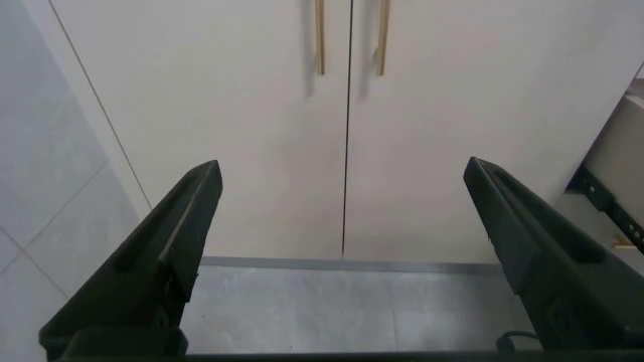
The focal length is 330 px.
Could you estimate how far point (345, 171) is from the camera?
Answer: Around 23.6 in.
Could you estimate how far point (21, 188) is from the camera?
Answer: Around 17.7 in.
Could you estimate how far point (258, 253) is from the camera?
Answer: Around 30.3 in.
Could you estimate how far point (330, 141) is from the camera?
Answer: Around 22.0 in.
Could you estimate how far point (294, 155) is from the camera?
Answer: Around 22.8 in.
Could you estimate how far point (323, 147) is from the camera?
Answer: Around 22.4 in.
